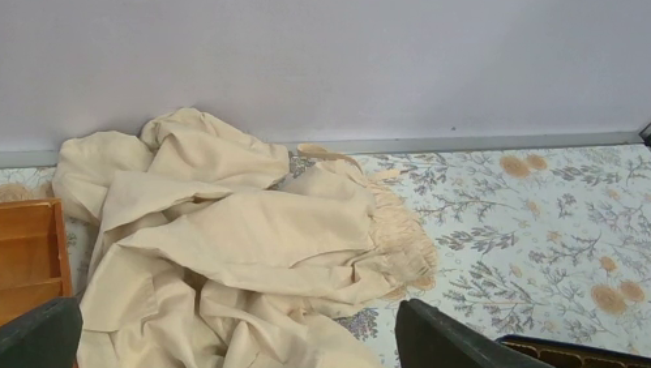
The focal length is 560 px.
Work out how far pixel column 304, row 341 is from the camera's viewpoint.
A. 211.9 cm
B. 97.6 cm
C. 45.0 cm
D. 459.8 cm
C
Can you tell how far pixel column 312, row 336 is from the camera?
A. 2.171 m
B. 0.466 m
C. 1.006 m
B
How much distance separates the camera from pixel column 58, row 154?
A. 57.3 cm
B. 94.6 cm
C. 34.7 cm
A
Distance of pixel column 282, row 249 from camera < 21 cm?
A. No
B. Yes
A
